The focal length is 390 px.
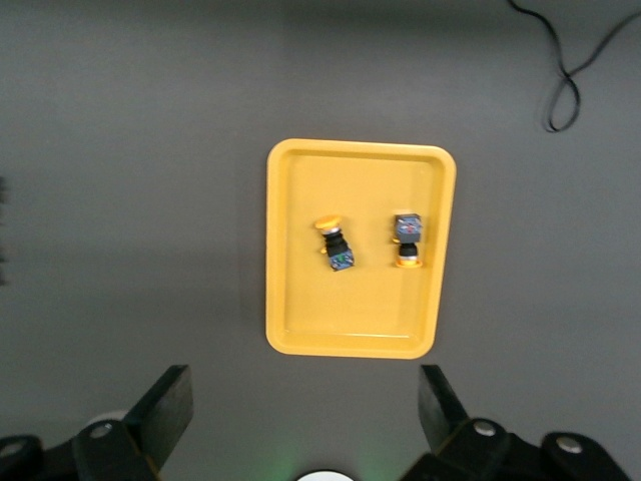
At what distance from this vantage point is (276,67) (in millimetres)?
541

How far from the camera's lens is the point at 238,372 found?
66.1 centimetres

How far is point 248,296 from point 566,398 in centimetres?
57.9

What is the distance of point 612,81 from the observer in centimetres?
54.4

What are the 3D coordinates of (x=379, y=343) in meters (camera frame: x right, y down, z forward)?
(0.091, 0.165, 0.632)

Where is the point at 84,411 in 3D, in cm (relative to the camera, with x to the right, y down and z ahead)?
(-42.3, 30.0, 68.1)

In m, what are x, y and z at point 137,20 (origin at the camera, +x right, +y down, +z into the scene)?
(-0.254, -0.303, 0.526)

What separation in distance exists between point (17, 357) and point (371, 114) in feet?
2.322

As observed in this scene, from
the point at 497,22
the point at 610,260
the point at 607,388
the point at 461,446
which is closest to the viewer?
the point at 461,446

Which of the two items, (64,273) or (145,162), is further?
(64,273)

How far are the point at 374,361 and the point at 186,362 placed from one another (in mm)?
318

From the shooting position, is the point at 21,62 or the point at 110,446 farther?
the point at 21,62

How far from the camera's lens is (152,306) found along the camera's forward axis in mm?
631

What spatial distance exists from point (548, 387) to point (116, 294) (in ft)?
2.452

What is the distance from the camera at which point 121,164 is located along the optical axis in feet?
1.885

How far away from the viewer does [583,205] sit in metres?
0.588

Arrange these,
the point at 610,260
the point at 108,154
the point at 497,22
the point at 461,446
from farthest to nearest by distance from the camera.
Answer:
1. the point at 610,260
2. the point at 108,154
3. the point at 497,22
4. the point at 461,446

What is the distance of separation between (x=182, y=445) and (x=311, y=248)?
0.442 m

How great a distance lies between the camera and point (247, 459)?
706mm

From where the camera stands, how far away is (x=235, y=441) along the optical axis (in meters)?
0.696

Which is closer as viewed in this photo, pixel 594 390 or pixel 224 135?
pixel 224 135

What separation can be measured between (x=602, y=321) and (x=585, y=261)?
0.374 feet

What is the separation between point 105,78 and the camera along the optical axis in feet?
1.786
